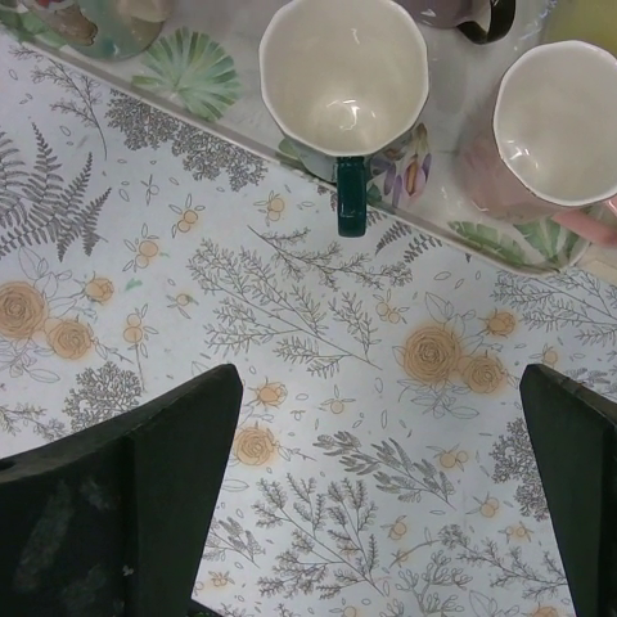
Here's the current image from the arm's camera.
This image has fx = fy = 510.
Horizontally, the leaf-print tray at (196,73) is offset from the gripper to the left.
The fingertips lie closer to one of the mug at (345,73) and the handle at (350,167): the handle.
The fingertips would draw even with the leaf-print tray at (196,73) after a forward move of 27 centimeters.
